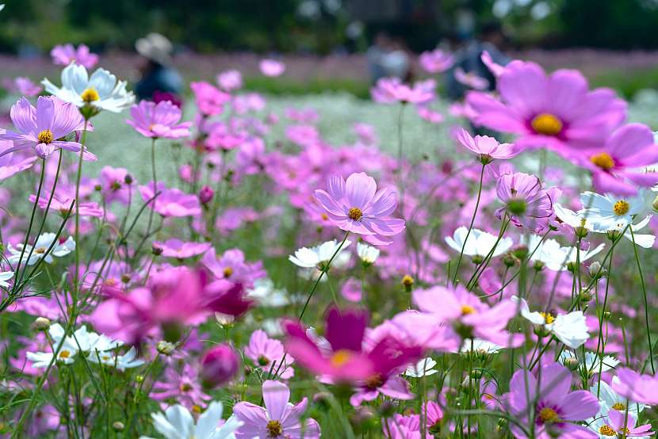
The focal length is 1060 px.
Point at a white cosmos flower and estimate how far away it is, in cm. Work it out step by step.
Position in the image: (91, 89)
Endpoints: (43, 78), (134, 98)
Size in pixels = √((134 − 43)² + (98 − 78)²) = 93 px
Real size ≈ 6.4 cm
Distance from the camera = focal length × real size ÷ size in pixels = 1060 × 6.4 ÷ 93 = 72.9 cm
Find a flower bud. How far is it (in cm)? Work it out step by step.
Position in the image: (219, 365)
Endpoints: (204, 386), (231, 348)
Size in pixels = √((231 − 204)² + (386 − 348)²) = 47 px
Real size ≈ 2.4 cm
Distance from the camera = focal length × real size ÷ size in pixels = 1060 × 2.4 ÷ 47 = 54.1 cm
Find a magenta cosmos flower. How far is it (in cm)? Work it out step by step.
Position in the image: (548, 108)
Endpoints: (466, 96), (623, 118)
Size in pixels = √((623 − 466)² + (118 − 96)²) = 159 px
Real size ≈ 8.2 cm
Distance from the camera = focal length × real size ÷ size in pixels = 1060 × 8.2 ÷ 159 = 54.7 cm
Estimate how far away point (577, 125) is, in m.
0.542
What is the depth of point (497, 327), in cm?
53.4
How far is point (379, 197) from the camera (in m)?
0.701
